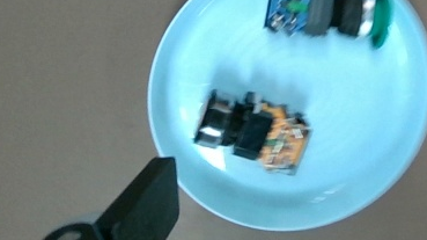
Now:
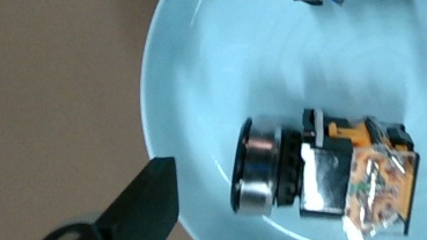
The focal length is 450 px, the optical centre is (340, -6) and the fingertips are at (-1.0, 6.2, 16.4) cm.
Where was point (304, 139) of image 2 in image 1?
[246, 108]
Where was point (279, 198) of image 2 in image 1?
[224, 140]
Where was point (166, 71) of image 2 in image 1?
[169, 50]
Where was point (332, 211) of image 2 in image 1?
[252, 153]
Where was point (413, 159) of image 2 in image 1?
[308, 132]
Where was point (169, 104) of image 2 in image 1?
[164, 70]
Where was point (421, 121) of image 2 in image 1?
[316, 112]
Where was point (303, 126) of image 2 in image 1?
[246, 101]
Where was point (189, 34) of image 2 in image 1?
[188, 30]
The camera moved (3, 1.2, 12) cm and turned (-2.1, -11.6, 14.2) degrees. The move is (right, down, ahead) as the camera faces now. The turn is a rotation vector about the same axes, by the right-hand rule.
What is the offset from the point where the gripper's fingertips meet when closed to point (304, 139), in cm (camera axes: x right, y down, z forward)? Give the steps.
Match in image 1: (246, 108)
Lens distortion: small
Without the rotation = (246, 108) rotated by (2.1, 11.6, -14.2) degrees = (366, 97)
Shift in x = 366 − 304 = 62 px
Pixels from centre = 366 − 340 = 26 px
Depth = (focal length × move right − pixels from centre × move ahead) / shift = (450 × 3 − 26 × 12) / 62 = (1350 − 312) / 62 = 1038 / 62 = 16.7 cm
Right of the camera = (x − centre x) × depth / focal length = (304 − 340) × 16.7 / 450 = -1.3 cm
Down from the camera = (y − centre y) × depth / focal length = (139 − (-6)) × 16.7 / 450 = 5.4 cm
Offset = (right, down, depth) − fingertips = (-1.3, 5.4, 16.7) − (-1.0, 6.2, 16.4) = (-0.3, -0.8, 0.3) cm
Would closing now pinch that exact spot? yes
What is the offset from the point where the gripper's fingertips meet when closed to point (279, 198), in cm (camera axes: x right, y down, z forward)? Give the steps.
Match in image 1: (224, 140)
Lens distortion: small
Without the rotation = (224, 140) rotated by (2.1, 11.6, -14.2) degrees = (353, 131)
Shift in x = 353 − 279 = 74 px
Pixels from centre = 353 − 340 = 13 px
Depth = (focal length × move right − pixels from centre × move ahead) / shift = (450 × 3 − 13 × 12) / 74 = (1350 − 156) / 74 = 1194 / 74 = 16.1 cm
Right of the camera = (x − centre x) × depth / focal length = (279 − 340) × 16.1 / 450 = -2.2 cm
Down from the camera = (y − centre y) × depth / focal length = (198 − (-6)) × 16.1 / 450 = 7.3 cm
Offset = (right, down, depth) − fingertips = (-2.2, 7.3, 16.1) − (-1.0, 6.2, 16.4) = (-1.2, 1.1, -0.3) cm
Would closing now pinch that exact spot? maybe
